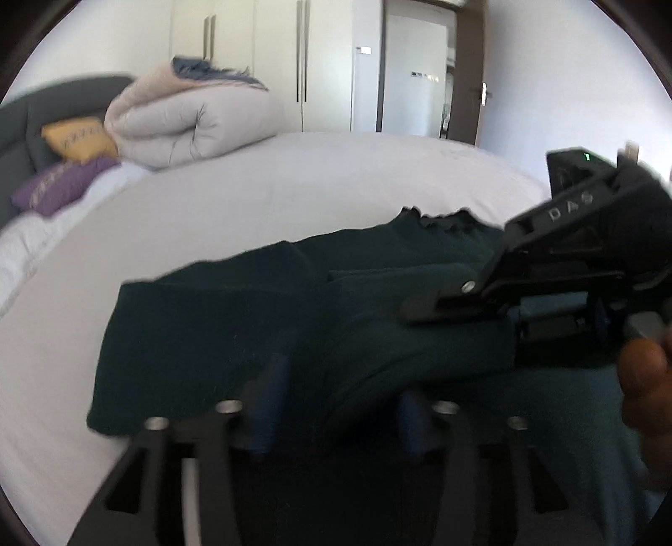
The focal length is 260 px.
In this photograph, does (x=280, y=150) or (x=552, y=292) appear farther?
(x=280, y=150)

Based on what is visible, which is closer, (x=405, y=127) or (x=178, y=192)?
(x=178, y=192)

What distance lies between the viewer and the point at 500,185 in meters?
0.487

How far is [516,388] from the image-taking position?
11.2 centimetres

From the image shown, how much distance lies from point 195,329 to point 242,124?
2.880ft

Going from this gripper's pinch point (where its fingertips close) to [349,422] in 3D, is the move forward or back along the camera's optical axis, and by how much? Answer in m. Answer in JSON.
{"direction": "back", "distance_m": 0.028}

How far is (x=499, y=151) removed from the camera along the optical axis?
4.806 ft

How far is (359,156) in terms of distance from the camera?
618 millimetres

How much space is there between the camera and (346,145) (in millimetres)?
765

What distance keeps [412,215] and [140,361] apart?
0.300 meters

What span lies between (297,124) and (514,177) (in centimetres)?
186.6

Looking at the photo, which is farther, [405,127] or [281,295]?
[405,127]

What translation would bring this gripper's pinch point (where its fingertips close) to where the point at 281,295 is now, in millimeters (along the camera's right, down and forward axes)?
(-37, -28, 44)

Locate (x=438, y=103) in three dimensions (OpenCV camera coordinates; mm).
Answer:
(1427, -2504, 2651)

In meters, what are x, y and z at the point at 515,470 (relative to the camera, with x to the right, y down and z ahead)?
(0.050, 0.051, 0.043)

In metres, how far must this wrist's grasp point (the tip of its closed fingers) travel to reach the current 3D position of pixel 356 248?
0.128

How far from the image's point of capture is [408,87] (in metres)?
2.349

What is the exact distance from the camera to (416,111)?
2620 millimetres

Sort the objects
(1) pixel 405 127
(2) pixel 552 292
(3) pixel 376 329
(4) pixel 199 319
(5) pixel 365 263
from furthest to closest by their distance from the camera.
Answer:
(1) pixel 405 127
(5) pixel 365 263
(4) pixel 199 319
(3) pixel 376 329
(2) pixel 552 292

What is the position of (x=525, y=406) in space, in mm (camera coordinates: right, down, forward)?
(109, 69, 104)

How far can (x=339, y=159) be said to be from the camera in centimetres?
57.9

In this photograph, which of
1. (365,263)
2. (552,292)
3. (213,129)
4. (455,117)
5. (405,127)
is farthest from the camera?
(405,127)

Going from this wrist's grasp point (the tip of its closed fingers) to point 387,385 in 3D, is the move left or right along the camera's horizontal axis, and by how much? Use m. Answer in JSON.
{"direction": "right", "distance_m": 0.022}

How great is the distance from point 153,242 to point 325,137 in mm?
888

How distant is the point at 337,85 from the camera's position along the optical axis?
1673 millimetres

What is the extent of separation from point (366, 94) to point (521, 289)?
2566mm

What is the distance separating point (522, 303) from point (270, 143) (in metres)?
0.988
